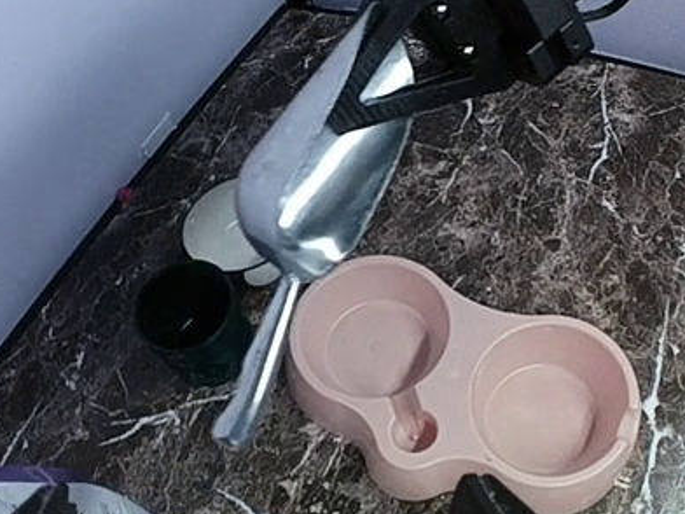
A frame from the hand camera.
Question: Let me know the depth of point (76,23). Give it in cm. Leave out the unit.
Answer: 56.0

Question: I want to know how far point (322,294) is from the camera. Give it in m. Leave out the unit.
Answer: 0.515

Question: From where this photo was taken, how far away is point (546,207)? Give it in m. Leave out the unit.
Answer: 0.575

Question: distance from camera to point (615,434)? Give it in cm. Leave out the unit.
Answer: 40.7

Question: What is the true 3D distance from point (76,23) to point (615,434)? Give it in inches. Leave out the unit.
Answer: 25.1

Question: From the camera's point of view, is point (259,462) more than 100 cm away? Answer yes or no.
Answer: no

